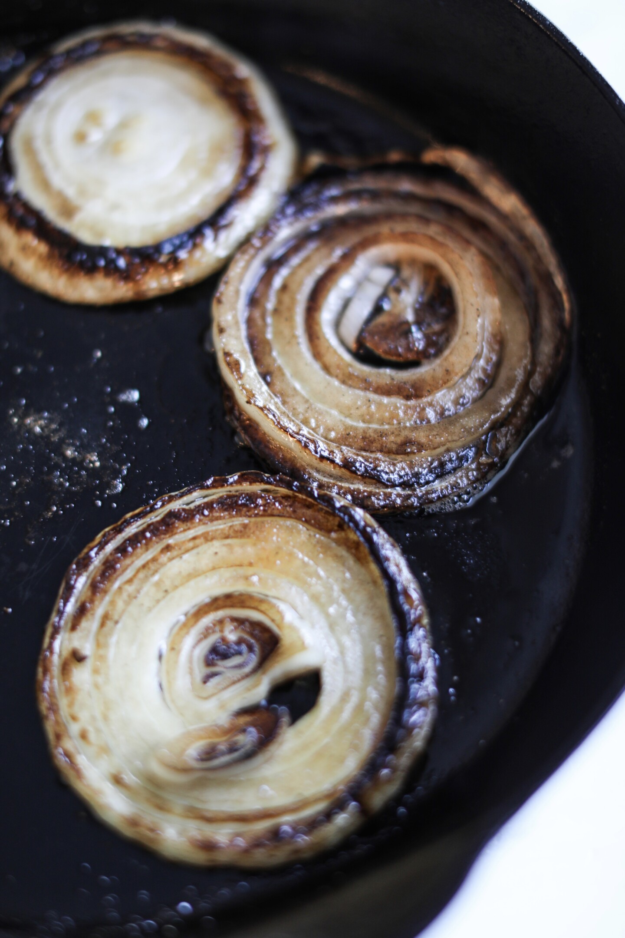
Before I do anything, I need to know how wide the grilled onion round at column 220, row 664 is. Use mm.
About 82mm across.
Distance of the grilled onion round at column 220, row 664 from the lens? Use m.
The camera is 0.250m from the grilled onion round at column 220, row 664.
